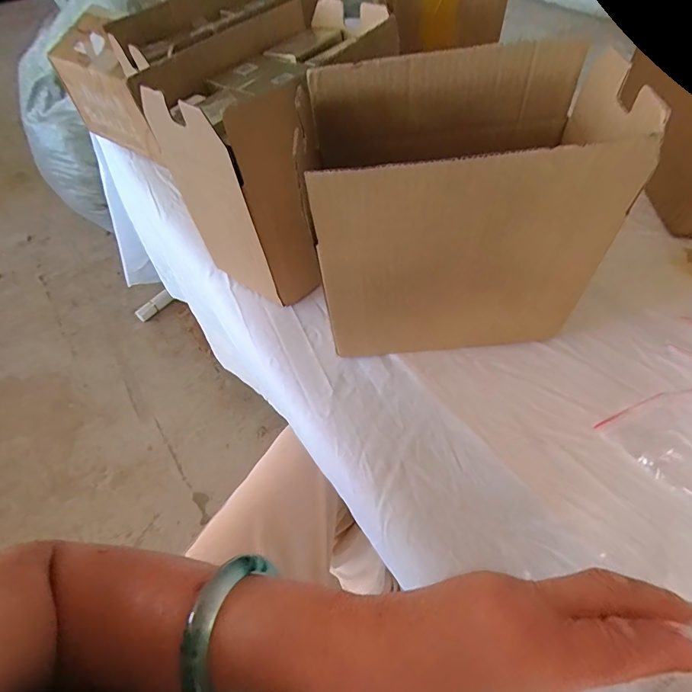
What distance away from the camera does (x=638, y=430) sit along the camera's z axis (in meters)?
0.372

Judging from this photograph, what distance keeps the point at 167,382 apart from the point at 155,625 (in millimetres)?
1063

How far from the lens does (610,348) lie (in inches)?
17.12

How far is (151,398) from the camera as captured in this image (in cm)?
117.3

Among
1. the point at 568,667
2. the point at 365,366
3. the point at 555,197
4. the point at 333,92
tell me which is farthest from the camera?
the point at 365,366

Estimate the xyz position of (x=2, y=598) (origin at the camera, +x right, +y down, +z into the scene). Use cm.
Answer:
(-16.6, 12.2, 20.7)

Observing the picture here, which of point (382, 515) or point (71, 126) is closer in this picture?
point (382, 515)

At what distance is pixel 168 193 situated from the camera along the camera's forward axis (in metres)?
0.675

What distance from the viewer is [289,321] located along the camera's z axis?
48.8cm

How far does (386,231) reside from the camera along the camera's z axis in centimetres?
30.2

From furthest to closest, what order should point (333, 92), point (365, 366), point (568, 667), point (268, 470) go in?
point (268, 470) > point (365, 366) > point (333, 92) > point (568, 667)

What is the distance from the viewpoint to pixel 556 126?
0.388 meters

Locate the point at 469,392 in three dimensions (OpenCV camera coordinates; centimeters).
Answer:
(12.0, 4.6, 41.7)

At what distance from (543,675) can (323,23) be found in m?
0.584

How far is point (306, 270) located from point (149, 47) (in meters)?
0.312

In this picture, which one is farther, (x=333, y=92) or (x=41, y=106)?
(x=41, y=106)

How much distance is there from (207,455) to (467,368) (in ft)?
2.684

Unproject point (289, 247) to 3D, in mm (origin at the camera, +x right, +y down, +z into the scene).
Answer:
(-61, -107, 463)

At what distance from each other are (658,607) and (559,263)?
24.6 cm

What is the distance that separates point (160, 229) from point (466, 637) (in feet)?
2.972

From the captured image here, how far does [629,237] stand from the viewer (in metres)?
0.544

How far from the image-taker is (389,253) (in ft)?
1.062

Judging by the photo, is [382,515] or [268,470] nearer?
[382,515]
